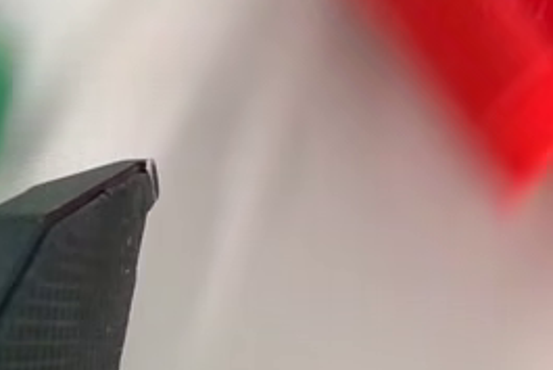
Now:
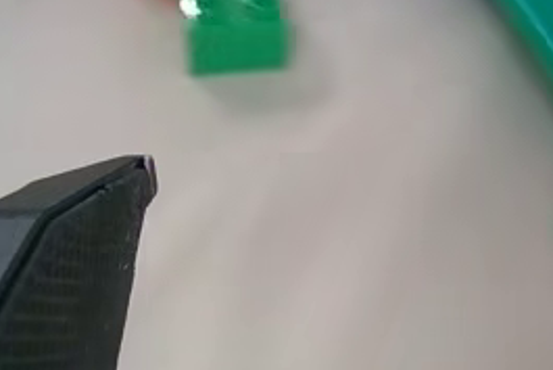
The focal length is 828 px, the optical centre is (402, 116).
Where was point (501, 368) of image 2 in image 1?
[135, 41]
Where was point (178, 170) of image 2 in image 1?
out of view
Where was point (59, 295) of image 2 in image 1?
on the gripper
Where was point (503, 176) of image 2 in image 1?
out of view
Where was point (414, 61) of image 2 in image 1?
out of view
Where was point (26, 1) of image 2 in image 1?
out of view
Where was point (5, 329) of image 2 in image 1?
on the gripper
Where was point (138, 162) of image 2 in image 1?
on the gripper
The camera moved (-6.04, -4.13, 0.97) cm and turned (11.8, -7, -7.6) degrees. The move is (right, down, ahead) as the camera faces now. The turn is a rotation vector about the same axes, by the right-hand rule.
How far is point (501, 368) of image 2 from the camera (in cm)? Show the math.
In image 1: (135, 41)
Lens distortion: small
With the camera's turn undone = (135, 41) rotated by (-11.8, 7, 7.6) degrees = (244, 184)
Parallax in x = 244 - 501 = -257 px
Pixels from centre = 244 - 402 = -158 px
Depth = (focal length · move right - pixels from centre · move ahead) / parallax = (828 · (-6.04) - (-158) · 0.97) / (-257) = (-5001.12 - (-153.26)) / (-257) = -4847.86 / (-257) = 18.9 cm
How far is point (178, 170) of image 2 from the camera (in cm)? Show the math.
In image 1: out of view, so can't triangulate
Depth by eye ≈ 22.6 cm
